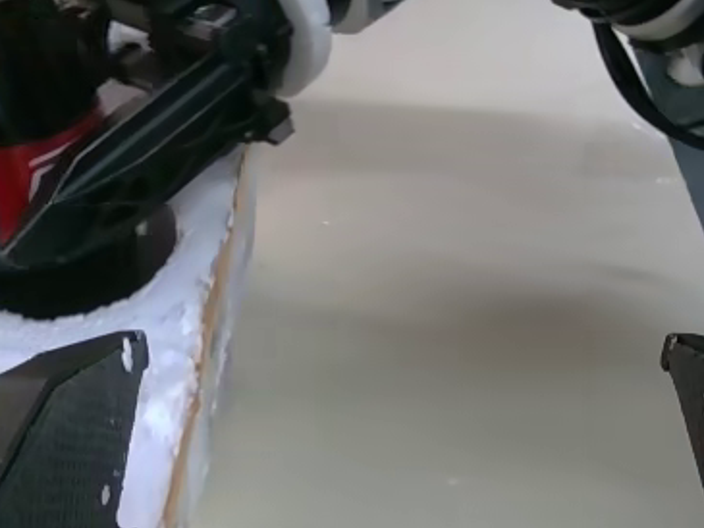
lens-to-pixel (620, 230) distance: 39.8 cm
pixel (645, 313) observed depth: 35.4 cm
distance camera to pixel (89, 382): 8.4 cm
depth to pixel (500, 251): 37.4 cm
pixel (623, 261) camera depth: 38.0 cm
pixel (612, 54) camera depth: 34.3 cm
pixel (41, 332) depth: 19.2 cm
